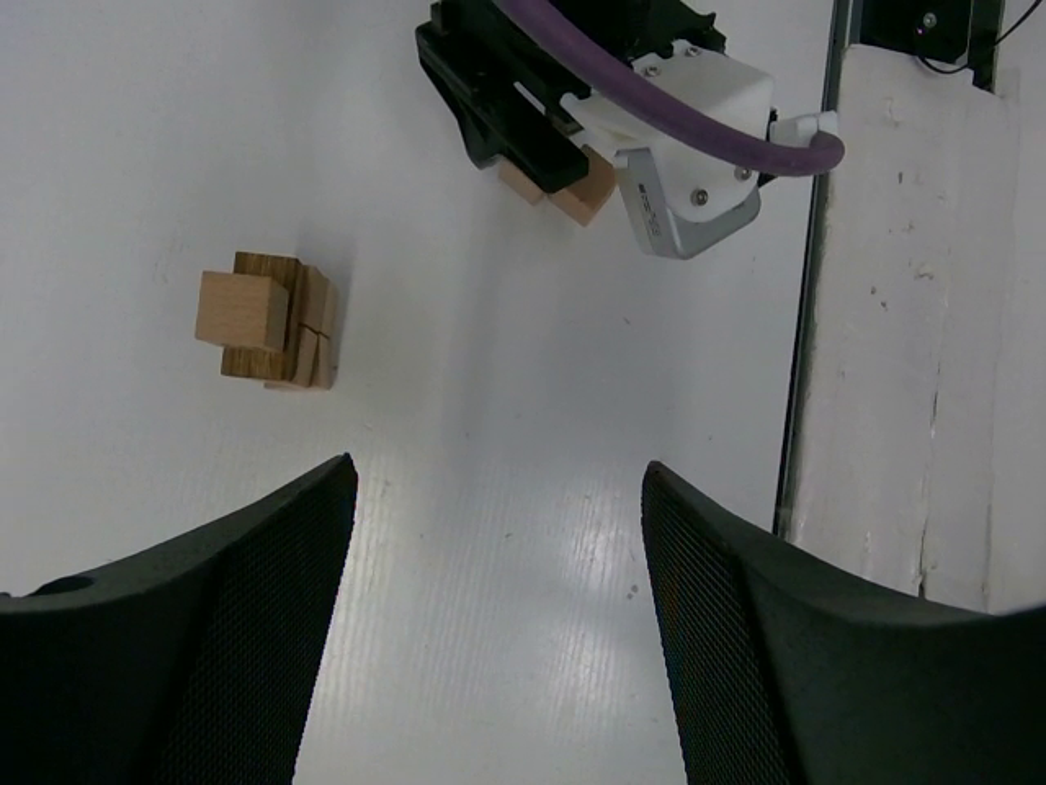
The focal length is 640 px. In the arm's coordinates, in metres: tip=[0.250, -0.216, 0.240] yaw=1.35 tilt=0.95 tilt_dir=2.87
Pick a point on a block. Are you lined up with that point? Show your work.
Block: pixel (241, 314)
Spot straight below the gripper: (480, 453)
Offset right in the picture: about -0.106 m
Offset up in the picture: about 0.059 m
Picture right, in the arm's axes = (cos(yaw), sin(yaw)) = (cos(1.35), sin(1.35)) = (0.219, 0.976)
Picture up, in the arm's axes = (-sin(yaw), cos(yaw)) = (-0.976, 0.219)
Move = offset right * picture right + offset up * picture up = -0.106 * (0.219, 0.976) + 0.059 * (-0.976, 0.219) = (-0.081, -0.091) m
Target = tip + move = (0.250, -0.216) + (-0.081, -0.091) = (0.169, -0.307) m
Length of the move = sqrt((-0.081)^2 + (-0.091)^2) = 0.122 m
Lined up (within 0.02 m)? 0.122 >= 0.02, so no
